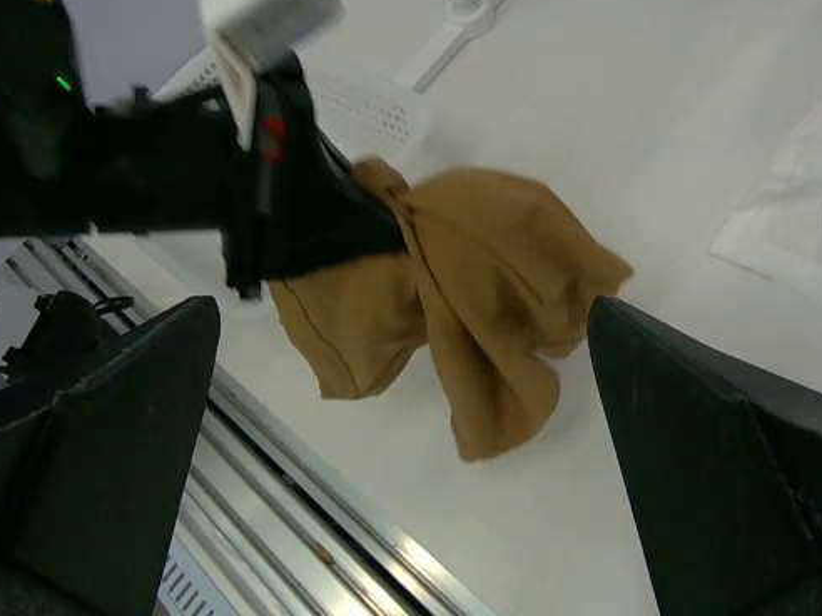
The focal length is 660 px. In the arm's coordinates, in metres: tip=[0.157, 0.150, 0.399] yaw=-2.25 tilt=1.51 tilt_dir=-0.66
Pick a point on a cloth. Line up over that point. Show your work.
Cloth: pixel (497, 281)
Going straight down, the gripper lands at: (596, 570)
Gap right in the picture ~ -0.009 m
Gap up in the picture ~ 0.108 m
Picture right, in the arm's axes = (cos(yaw), sin(yaw)) = (cos(-2.25), sin(-2.25)) = (-0.628, -0.778)
Picture up, in the arm's axes = (-sin(yaw), cos(yaw)) = (0.778, -0.628)
Move = gap right * picture right + gap up * picture up = -0.009 * (-0.628, -0.778) + 0.108 * (0.778, -0.628) = (0.090, -0.061) m
New position = tip + move = (0.157, 0.150) + (0.090, -0.061) = (0.247, 0.089) m
Distance to move = sqrt(0.090**2 + (-0.061)**2) = 0.109 m
Lined up already (within 0.02 m)? 0.109 >= 0.02, so no
